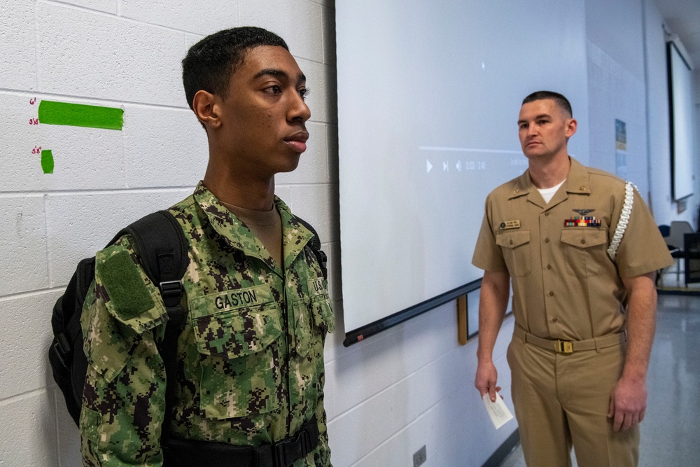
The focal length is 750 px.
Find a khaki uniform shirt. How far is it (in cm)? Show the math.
Location: (568, 253)
Opposite edges: (483, 221), (666, 266)
Apparent span = √((666 − 483)² + (266 − 221)²) = 188 px
Actual span ≈ 54.2 cm
Distance = focal length × actual span / apparent span = 750 × 54.2 / 188 = 216.2 cm
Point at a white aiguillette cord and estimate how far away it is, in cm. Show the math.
Location: (622, 220)
Opposite edges: (611, 259), (631, 182)
Apparent span = √((631 − 611)² + (259 − 182)²) = 80 px
Actual span ≈ 22.1 cm
Distance = focal length × actual span / apparent span = 750 × 22.1 / 80 = 207.2 cm
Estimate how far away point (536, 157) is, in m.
2.226
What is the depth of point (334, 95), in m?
2.021
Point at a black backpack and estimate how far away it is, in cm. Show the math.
Location: (159, 269)
Opposite edges: (63, 393), (178, 225)
Apparent span = √((178 − 63)² + (393 − 225)²) = 204 px
Actual span ≈ 35.6 cm
Distance = focal length × actual span / apparent span = 750 × 35.6 / 204 = 130.9 cm
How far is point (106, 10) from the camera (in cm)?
149.9
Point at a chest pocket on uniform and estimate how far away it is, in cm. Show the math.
Location: (238, 351)
Opposite edges: (235, 290), (239, 415)
Apparent span = √((239 − 235)² + (415 − 290)²) = 125 px
Actual span ≈ 22.1 cm
Distance = focal length × actual span / apparent span = 750 × 22.1 / 125 = 132.6 cm
